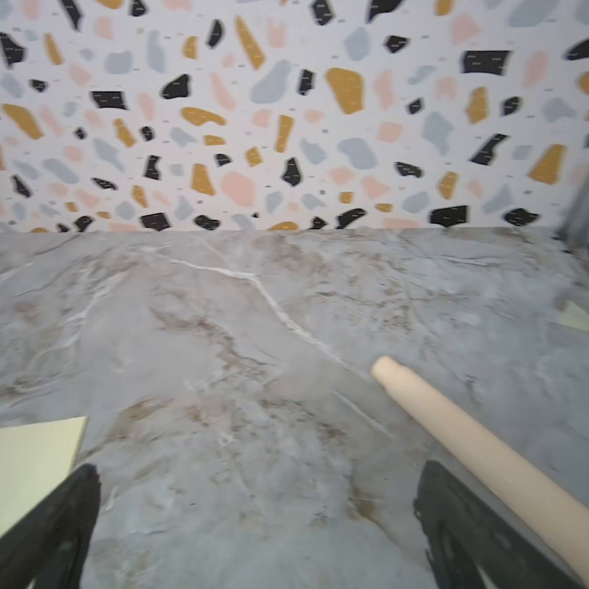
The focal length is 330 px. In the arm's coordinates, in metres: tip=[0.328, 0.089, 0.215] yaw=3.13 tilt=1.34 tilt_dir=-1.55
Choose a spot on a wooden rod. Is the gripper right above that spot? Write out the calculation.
Wooden rod: pixel (500, 459)
Spot straight below the gripper: below the image
Offset right in the image ≈ 0.161 m
Offset up in the image ≈ 0.070 m
Image right, in the arm's axes = (cos(yaw), sin(yaw)) = (cos(3.13), sin(3.13)) = (-1.000, 0.012)
Image up, in the arm's axes = (-sin(yaw), cos(yaw)) = (-0.012, -1.000)
Move = offset right × image right + offset up × image up = 0.161 × (-1.000, 0.012) + 0.070 × (-0.012, -1.000) = (-0.162, -0.068) m
Target = tip + move = (0.328, 0.089) + (-0.162, -0.068) = (0.166, 0.021) m
Length of the move = √((-0.162)² + (-0.068)²) = 0.176 m
Lined up (within 0.02 m)? 0.176 ≥ 0.02, so no
